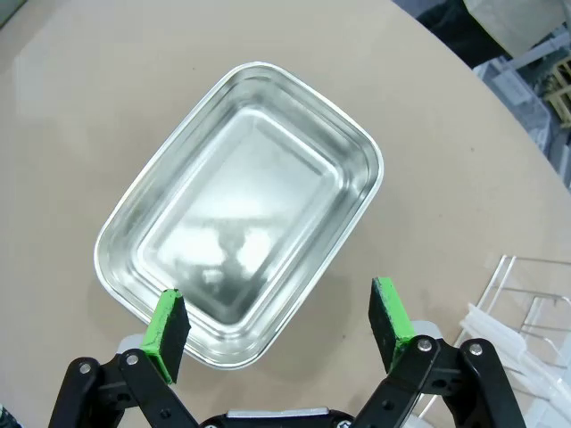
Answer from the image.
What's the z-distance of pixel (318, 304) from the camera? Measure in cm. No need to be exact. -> Pixel (318, 304) sits about 25 cm away.
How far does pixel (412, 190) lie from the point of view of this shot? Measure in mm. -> That's 284 mm.
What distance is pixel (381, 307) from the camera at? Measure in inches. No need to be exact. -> 5 in, roughly.
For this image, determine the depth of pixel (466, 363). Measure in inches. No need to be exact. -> Somewhere near 3 in.
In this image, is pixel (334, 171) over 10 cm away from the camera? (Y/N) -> Y
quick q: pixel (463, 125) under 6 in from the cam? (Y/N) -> N
